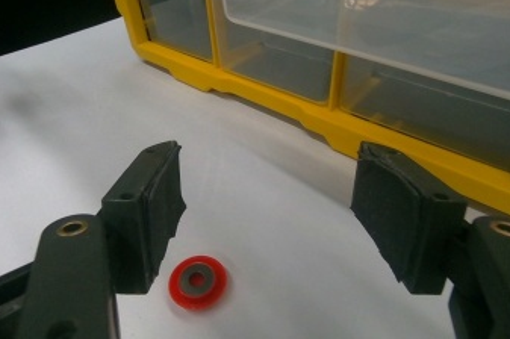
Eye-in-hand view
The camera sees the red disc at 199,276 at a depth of 16.7 centimetres.
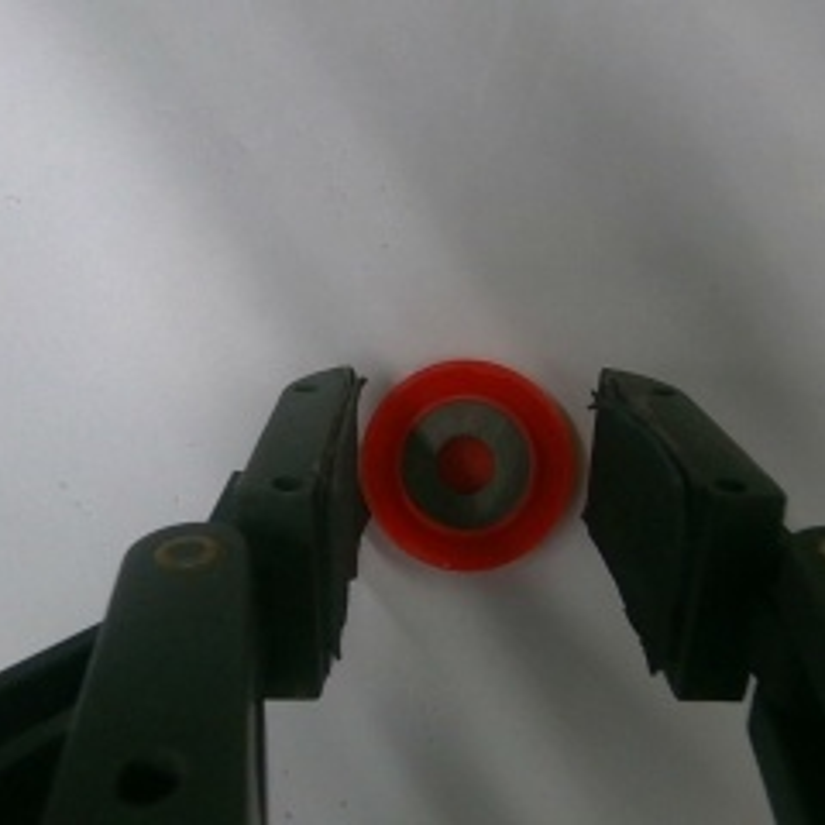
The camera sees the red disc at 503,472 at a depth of 10.3 centimetres.
